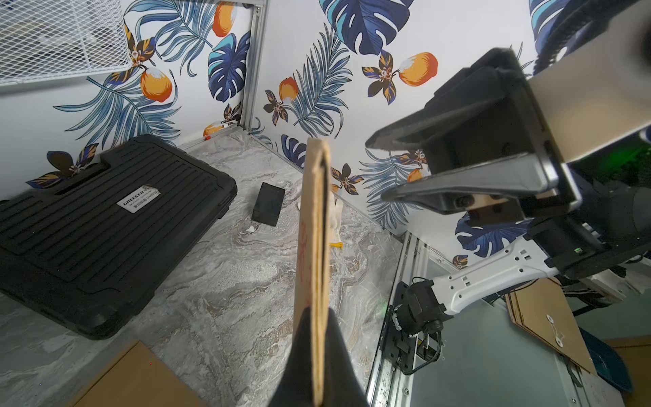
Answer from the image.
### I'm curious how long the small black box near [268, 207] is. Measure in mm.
Around 108 mm long.

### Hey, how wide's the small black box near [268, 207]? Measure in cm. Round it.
Best guess: 7 cm.

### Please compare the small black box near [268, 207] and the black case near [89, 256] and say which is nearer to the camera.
The closer one is the black case.

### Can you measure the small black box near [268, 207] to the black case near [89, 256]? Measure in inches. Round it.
Close to 14 in.

